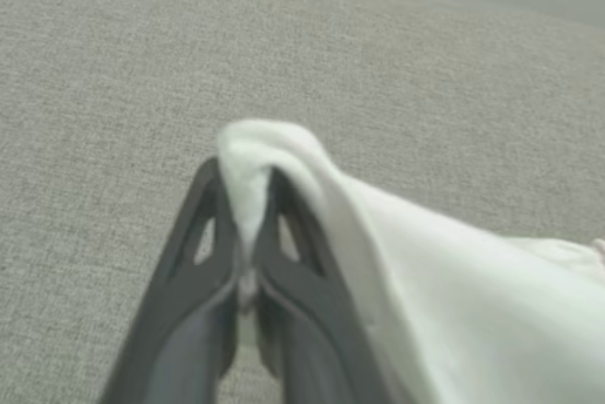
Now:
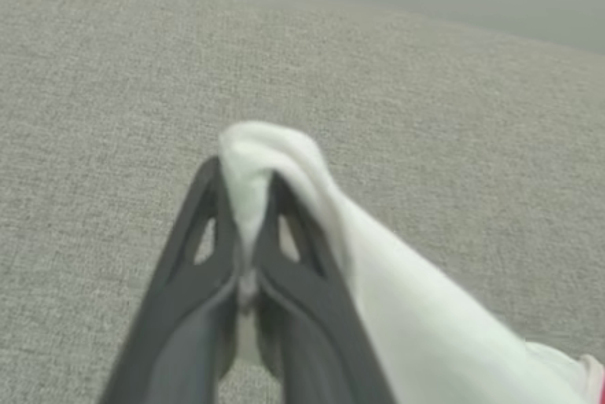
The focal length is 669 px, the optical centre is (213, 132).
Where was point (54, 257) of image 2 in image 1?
[137, 192]
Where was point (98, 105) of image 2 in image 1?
[169, 63]
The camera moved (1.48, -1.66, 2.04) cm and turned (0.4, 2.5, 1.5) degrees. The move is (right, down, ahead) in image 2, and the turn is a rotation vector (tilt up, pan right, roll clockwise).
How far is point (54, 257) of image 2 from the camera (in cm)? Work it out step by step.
Match in image 1: (137, 192)
Lens distortion: small
Corrected for the turn = (137, 192) rotated by (-0.4, -2.5, -1.5) degrees = (109, 199)
Disparity in y = 199 - 257 = -58 px
Pixels from centre = 199 - 132 = 67 px
Depth = (focal length * move down - pixels from centre * move ahead) / disparity = (669 * (-1.66) - 67 * 2.04) / (-58) = (-1110.54 - 136.68) / (-58) = -1247.22 / (-58) = 21.5 cm
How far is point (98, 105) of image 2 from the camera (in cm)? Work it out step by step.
Match in image 1: (169, 63)
Lens distortion: small
Corrected for the turn = (169, 63) rotated by (-0.4, -2.5, -1.5) degrees = (138, 69)
Disparity in x = 138 - 98 = 40 px
Pixels from centre = 138 - 213 = -75 px
Depth = (focal length * move right - pixels from centre * move ahead) / disparity = (669 * 1.48 - (-75) * 2.04) / 40 = (990.12 - (-153)) / 40 = 1143.12 / 40 = 28.6 cm
